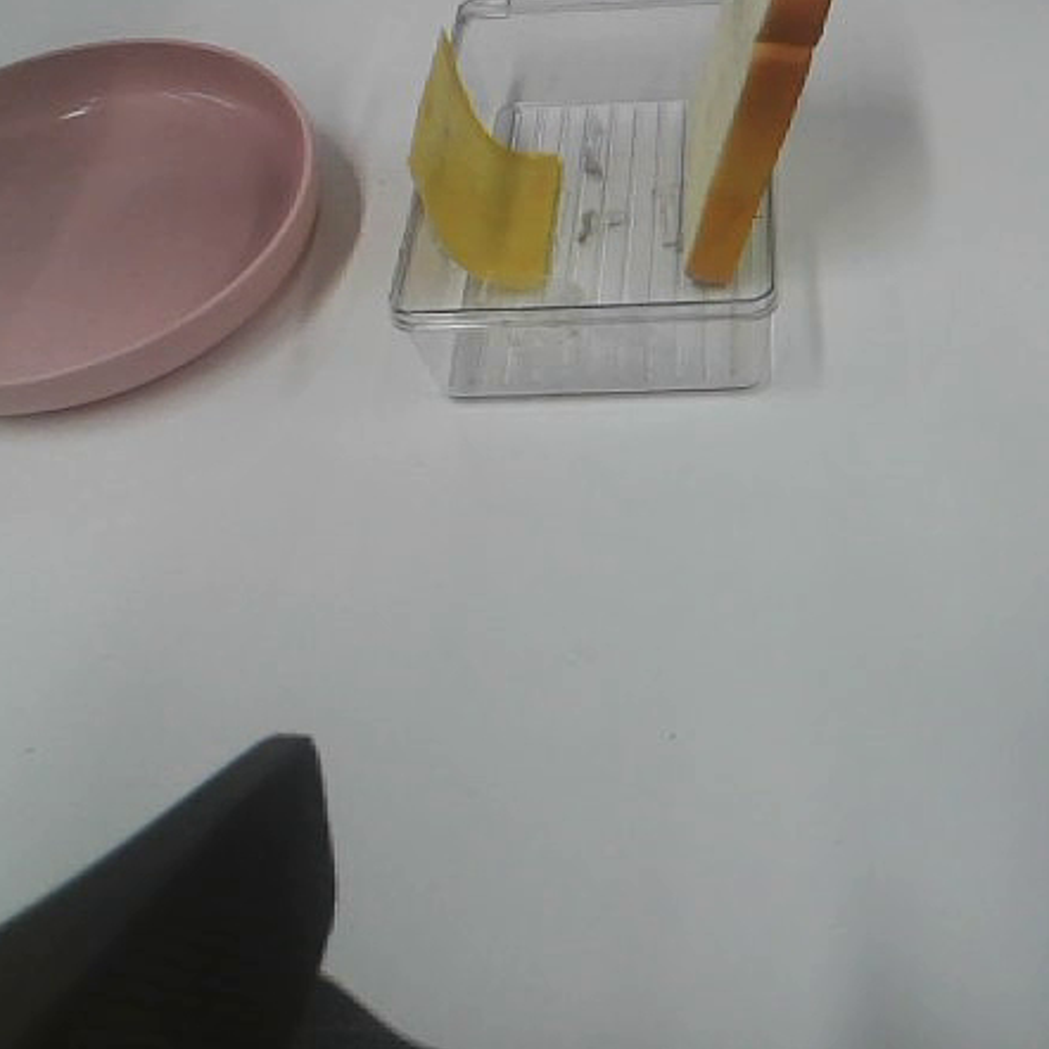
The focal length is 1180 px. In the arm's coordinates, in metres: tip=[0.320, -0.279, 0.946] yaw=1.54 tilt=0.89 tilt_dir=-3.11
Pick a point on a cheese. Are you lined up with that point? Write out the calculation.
Cheese: at (482, 193)
Going straight down, the gripper lands at: (735, 1035)
Offset right in the picture ~ -0.095 m
Offset up in the picture ~ 0.313 m
Picture right, in the arm's axes = (cos(yaw), sin(yaw)) = (cos(1.54), sin(1.54)) = (0.031, 1.000)
Picture up, in the arm's axes = (-sin(yaw), cos(yaw)) = (-1.000, 0.031)
Move = offset right * picture right + offset up * picture up = -0.095 * (0.031, 1.000) + 0.313 * (-1.000, 0.031) = (-0.316, -0.085) m
Goal = tip + move = (0.320, -0.279) + (-0.316, -0.085) = (0.004, -0.364) m
Distance to move = sqrt((-0.316)**2 + (-0.085)**2) = 0.327 m
Lined up (within 0.02 m)? 0.327 >= 0.02, so no
